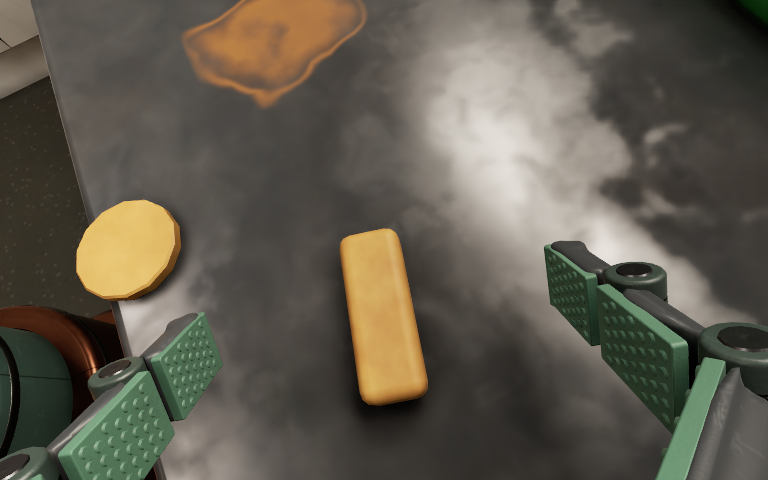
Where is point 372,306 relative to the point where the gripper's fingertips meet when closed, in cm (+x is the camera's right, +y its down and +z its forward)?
(-0.2, 0.1, 1.9)

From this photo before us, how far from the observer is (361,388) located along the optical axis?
178 millimetres

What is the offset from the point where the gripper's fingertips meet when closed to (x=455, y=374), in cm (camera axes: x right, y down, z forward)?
(3.5, 3.3, 2.8)

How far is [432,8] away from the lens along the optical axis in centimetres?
27.2

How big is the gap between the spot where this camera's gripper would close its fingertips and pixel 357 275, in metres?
0.028

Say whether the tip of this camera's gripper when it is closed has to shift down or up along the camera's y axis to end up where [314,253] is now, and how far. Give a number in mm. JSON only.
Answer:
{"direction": "up", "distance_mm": 20}

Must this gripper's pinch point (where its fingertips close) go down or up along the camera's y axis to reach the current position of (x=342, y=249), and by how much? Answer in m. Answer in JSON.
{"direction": "up", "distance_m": 0.023}

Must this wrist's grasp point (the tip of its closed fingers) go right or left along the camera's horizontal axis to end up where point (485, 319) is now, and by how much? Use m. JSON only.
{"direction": "right", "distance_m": 0.049}

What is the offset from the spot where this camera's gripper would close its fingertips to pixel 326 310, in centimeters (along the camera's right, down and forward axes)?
(-2.5, 0.7, 4.6)

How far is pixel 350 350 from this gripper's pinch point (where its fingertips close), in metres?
0.046

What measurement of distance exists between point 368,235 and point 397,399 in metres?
0.071

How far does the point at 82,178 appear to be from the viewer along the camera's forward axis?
26.2cm

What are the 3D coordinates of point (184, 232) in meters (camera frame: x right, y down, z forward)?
(-0.108, -0.004, 0.239)

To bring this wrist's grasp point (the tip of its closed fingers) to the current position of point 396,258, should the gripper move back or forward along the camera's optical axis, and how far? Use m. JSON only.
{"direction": "forward", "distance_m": 0.026}

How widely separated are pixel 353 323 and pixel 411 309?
2.5 cm

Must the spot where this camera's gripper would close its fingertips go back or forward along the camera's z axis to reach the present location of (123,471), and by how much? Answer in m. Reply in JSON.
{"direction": "back", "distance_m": 0.052}

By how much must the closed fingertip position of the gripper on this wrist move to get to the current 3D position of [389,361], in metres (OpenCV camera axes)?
(0.005, 0.022, 0.010)

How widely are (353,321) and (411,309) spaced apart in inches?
0.99

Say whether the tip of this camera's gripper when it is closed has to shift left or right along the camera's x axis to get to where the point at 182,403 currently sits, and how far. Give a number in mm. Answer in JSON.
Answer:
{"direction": "left", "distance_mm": 64}

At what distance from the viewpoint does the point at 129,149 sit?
0.867 feet
